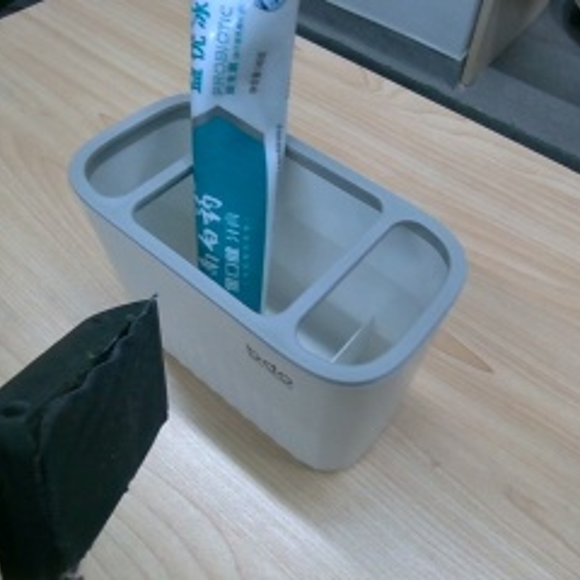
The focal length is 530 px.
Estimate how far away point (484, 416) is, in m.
0.274
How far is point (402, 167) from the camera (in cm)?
37.9
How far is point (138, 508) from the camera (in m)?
0.235
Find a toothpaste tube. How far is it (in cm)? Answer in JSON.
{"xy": [245, 30], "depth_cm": 17.2}
